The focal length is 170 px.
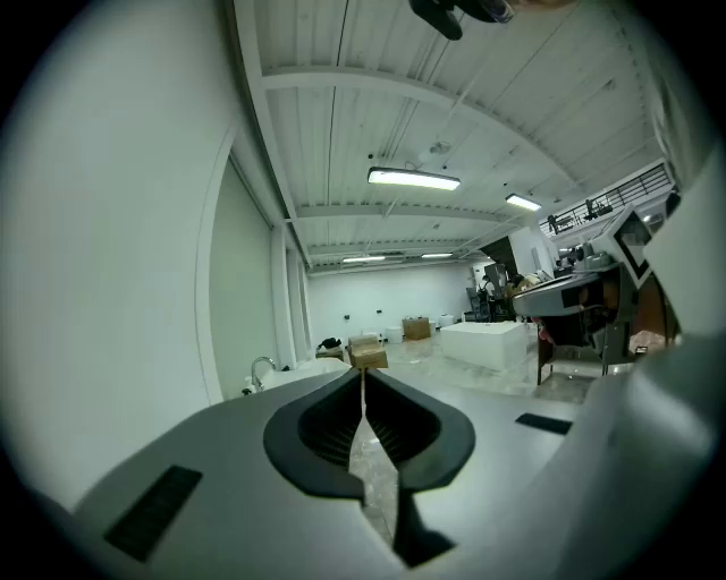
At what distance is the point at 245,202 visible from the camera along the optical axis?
4.403 feet

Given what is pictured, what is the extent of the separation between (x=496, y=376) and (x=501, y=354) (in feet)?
1.157

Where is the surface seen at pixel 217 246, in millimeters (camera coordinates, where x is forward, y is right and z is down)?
(888, -931, -267)

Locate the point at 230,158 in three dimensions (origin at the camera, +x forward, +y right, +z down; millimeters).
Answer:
(942, -1029, -1019)

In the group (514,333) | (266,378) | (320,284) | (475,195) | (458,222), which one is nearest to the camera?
(266,378)

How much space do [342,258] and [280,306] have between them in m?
2.981

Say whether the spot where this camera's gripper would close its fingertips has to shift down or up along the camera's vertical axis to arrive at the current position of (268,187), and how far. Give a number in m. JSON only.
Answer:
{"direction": "up", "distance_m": 1.135}

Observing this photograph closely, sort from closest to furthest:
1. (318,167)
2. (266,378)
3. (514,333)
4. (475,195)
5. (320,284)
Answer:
(266,378), (318,167), (514,333), (475,195), (320,284)

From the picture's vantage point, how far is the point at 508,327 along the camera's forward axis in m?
2.263

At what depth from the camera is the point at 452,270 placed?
592.1cm

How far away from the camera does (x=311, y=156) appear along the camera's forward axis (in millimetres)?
1566

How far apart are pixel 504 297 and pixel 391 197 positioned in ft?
15.803

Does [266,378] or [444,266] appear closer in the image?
[266,378]

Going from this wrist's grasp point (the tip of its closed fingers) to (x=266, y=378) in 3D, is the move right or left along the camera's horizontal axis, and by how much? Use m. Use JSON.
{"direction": "left", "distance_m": 0.729}

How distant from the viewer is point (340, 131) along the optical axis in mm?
1321

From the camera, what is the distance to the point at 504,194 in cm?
252.6

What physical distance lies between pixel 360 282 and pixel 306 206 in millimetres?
3140

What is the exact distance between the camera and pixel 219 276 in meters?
0.908

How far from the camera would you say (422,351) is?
3.980 meters

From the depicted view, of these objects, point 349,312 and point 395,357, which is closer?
point 395,357

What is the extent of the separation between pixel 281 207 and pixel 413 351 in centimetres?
418.8

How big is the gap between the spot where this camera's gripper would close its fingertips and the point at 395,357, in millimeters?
4245

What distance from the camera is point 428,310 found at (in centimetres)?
565.9

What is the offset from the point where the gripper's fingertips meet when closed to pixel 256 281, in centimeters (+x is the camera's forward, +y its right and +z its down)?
(149.1, -109.5, -11.9)

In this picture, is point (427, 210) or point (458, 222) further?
point (458, 222)

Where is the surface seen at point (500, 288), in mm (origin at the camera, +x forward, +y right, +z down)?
(4841, 4643, 14)

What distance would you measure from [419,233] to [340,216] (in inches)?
96.75
